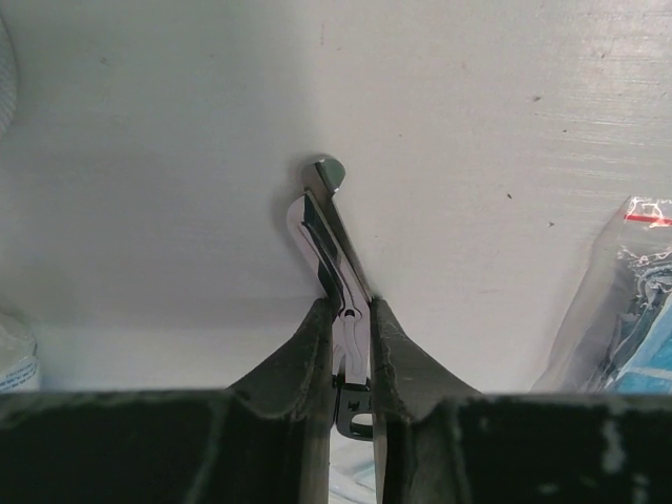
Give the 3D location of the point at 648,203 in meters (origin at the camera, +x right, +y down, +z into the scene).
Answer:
(0.080, -0.012, 0.111)

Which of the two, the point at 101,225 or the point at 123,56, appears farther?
the point at 101,225

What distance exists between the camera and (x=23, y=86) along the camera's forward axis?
10.6 cm

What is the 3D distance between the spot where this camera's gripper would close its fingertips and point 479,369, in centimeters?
5.8

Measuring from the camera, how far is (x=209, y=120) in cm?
10.8

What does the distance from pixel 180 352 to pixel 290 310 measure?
0.05 meters

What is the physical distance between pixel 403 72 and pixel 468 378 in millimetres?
121

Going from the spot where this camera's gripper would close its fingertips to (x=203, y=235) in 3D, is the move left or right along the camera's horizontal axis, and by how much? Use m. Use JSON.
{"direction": "left", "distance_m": 0.044}

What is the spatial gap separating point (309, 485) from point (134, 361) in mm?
140

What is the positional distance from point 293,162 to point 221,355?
94mm

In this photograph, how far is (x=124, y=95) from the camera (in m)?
0.10

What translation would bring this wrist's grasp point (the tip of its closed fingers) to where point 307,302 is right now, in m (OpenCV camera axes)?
(-0.015, -0.002, 0.001)

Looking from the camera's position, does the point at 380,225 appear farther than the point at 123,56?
Yes

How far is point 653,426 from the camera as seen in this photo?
31 millimetres

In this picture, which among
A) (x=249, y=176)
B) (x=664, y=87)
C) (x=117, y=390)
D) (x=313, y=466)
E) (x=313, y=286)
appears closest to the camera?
(x=313, y=466)

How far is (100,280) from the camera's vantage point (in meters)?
0.15

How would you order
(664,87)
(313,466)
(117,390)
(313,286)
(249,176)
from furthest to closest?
(117,390) → (313,286) → (249,176) → (664,87) → (313,466)

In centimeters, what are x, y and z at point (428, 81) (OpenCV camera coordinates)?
(2.0, -3.6, 9.6)

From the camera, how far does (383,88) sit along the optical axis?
98 millimetres

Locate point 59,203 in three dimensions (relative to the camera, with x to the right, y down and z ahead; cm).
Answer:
(-7.7, -1.4, 13.0)

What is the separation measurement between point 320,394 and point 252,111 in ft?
0.21

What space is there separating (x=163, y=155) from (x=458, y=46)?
0.07 meters

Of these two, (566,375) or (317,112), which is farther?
(566,375)

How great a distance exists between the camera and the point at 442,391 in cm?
7.5

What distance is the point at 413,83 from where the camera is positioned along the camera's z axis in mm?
97

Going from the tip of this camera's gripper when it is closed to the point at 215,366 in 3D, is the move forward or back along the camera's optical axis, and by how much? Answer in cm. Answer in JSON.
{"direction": "forward", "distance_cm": 3.2}

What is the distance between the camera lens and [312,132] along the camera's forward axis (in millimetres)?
107
